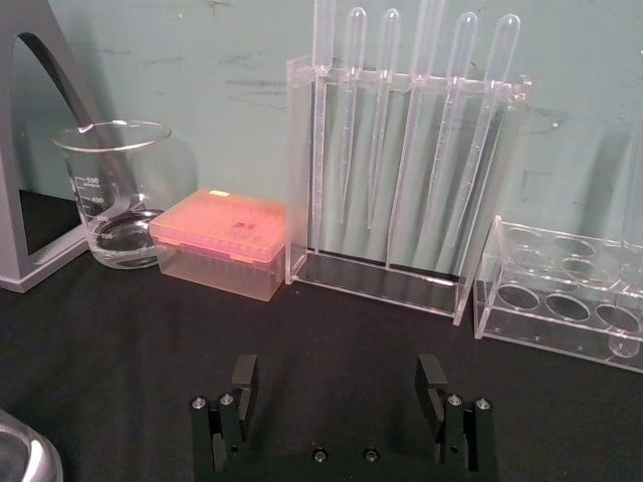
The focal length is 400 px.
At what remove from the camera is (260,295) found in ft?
1.12

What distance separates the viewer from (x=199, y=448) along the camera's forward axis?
12.2 cm

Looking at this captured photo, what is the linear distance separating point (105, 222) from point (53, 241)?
0.269 feet

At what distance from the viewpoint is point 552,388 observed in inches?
10.73

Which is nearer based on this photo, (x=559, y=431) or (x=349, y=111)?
(x=559, y=431)

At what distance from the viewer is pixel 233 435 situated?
12.6 centimetres

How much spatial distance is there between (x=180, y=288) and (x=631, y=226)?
0.38 metres

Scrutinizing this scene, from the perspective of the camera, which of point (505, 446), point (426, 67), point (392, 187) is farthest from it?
point (392, 187)

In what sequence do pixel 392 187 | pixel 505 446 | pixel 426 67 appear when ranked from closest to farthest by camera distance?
pixel 505 446 → pixel 426 67 → pixel 392 187

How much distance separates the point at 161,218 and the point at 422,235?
0.24 metres

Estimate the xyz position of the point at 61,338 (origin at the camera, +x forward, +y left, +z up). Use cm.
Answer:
(29.5, 19.3, -7.4)

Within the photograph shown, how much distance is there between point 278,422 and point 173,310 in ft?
0.45

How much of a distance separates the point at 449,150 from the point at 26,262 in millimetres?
374

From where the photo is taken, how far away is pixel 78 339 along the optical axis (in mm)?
294

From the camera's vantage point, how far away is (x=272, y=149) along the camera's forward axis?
382 millimetres

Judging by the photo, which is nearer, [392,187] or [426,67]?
[426,67]

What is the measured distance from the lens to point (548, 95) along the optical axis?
0.29 m

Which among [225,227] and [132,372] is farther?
[225,227]

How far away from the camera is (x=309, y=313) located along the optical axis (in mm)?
331

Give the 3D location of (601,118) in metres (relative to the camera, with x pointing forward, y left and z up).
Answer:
(0.287, -0.207, 0.090)

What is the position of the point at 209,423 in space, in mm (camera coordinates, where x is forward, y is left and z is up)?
(129, 36, -60)

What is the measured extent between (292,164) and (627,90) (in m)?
0.25

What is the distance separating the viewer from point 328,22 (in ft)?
1.01
